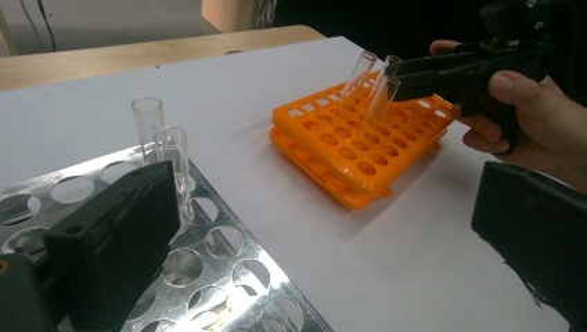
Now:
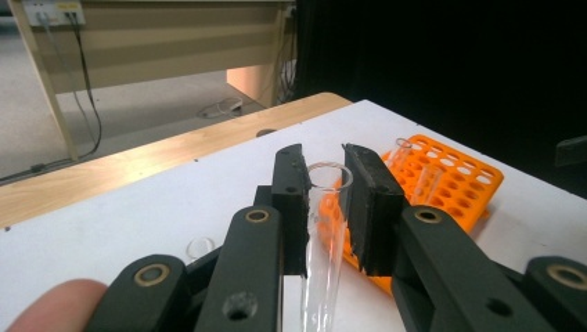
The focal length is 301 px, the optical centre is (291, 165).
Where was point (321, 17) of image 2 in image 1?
out of view
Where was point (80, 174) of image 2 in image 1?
[24, 66]
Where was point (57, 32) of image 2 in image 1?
out of view
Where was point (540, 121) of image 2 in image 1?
hidden
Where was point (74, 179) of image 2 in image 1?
[15, 69]
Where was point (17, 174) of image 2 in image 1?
out of view
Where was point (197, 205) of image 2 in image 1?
hidden
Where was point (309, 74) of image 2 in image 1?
[289, 14]
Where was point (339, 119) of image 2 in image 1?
[313, 50]
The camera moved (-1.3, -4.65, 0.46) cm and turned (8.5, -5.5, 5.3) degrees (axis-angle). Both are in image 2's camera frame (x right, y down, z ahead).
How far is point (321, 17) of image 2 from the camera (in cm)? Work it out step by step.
Same point in image 1: out of view, so can't triangulate
Depth by eye ≈ 133.2 cm
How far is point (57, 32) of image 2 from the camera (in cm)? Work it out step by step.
Same point in image 1: out of view, so can't triangulate
Depth by eye ≈ 112.3 cm
